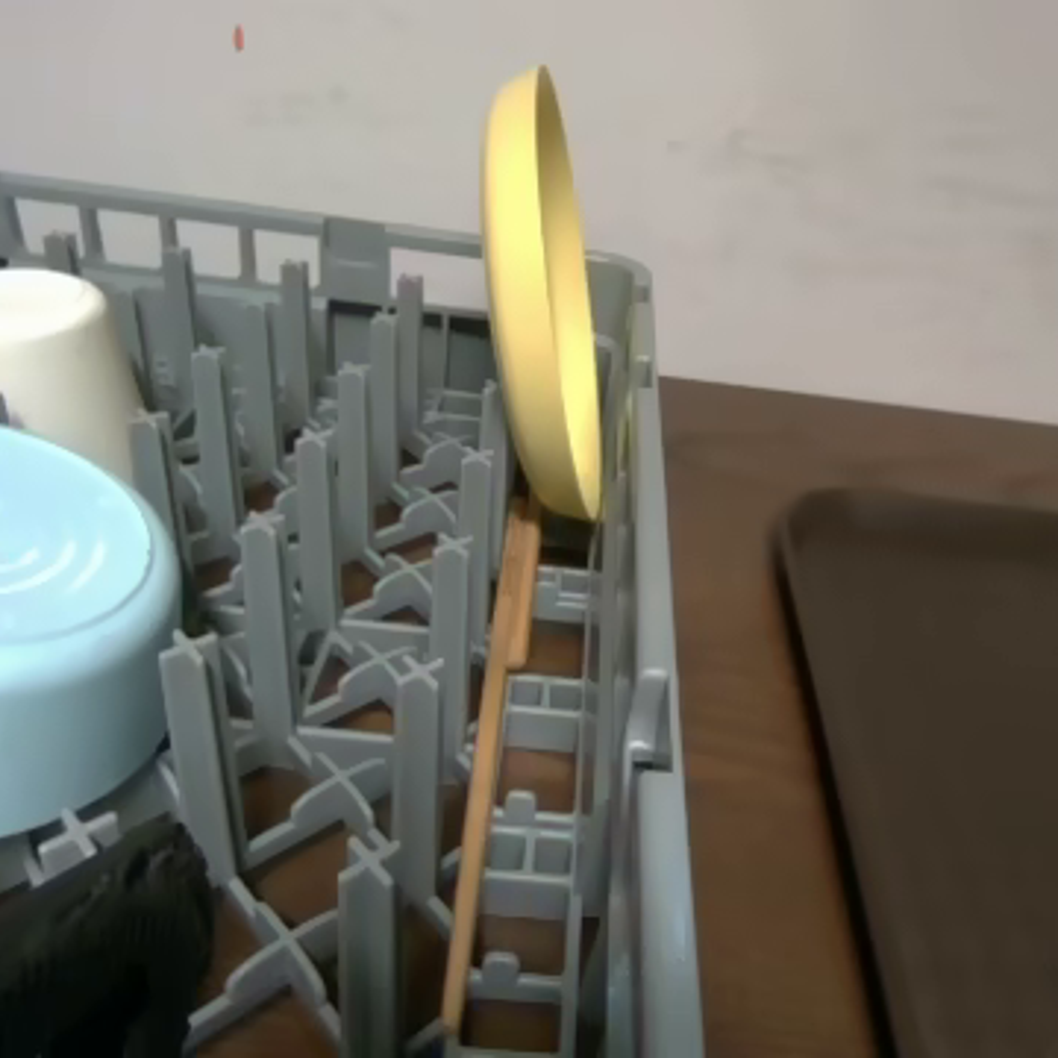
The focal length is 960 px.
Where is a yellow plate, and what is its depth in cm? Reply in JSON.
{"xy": [533, 218], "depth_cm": 31.6}
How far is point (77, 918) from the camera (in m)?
0.077
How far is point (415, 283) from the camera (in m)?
0.489
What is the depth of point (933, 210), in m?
0.567
